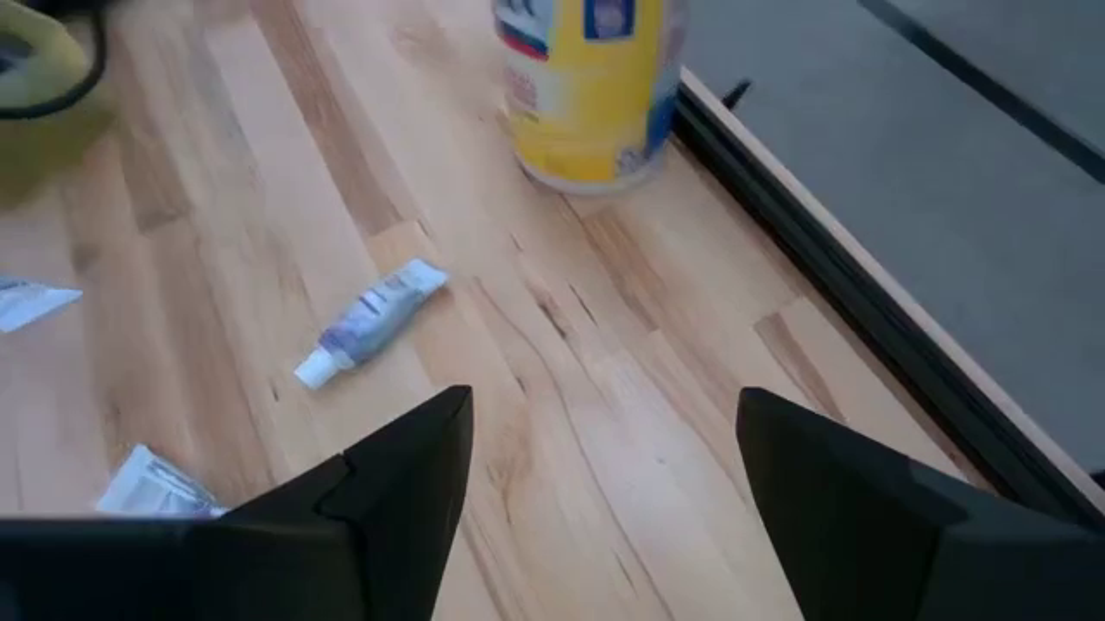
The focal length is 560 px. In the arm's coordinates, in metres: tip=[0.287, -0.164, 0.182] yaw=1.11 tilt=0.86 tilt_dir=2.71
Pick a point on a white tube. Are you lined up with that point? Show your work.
White tube: at (31, 301)
Where the gripper would land if it went straight down: (586, 536)
Offset right in the picture ~ -0.351 m
Offset up in the picture ~ 0.140 m
Picture right, in the arm's axes = (cos(yaw), sin(yaw)) = (cos(1.11), sin(1.11)) = (0.445, 0.896)
Picture up, in the arm's axes = (-sin(yaw), cos(yaw)) = (-0.896, 0.445)
Move = offset right * picture right + offset up * picture up = -0.351 * (0.445, 0.896) + 0.140 * (-0.896, 0.445) = (-0.282, -0.252) m
Target = tip + move = (0.287, -0.164) + (-0.282, -0.252) = (0.005, -0.416) m
Length of the move = sqrt((-0.282)**2 + (-0.252)**2) = 0.378 m
Lined up (within 0.02 m)? 0.378 >= 0.02, so no
